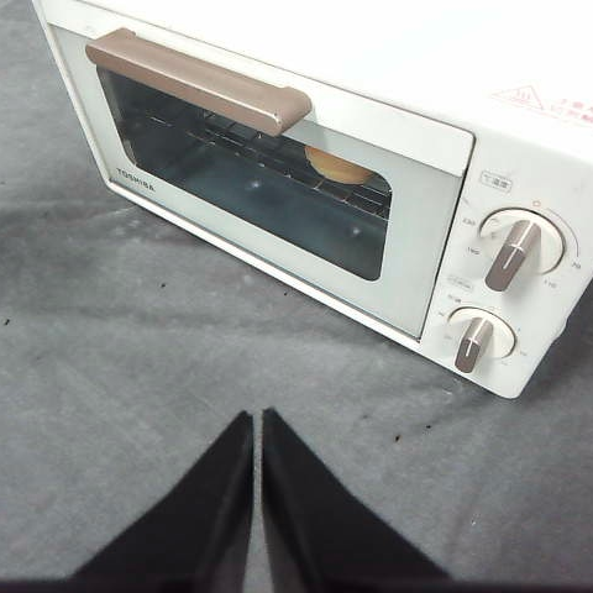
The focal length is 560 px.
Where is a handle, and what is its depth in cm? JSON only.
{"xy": [199, 83], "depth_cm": 28.5}
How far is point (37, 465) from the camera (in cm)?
36.7
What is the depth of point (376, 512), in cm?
33.4
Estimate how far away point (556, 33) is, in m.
0.259
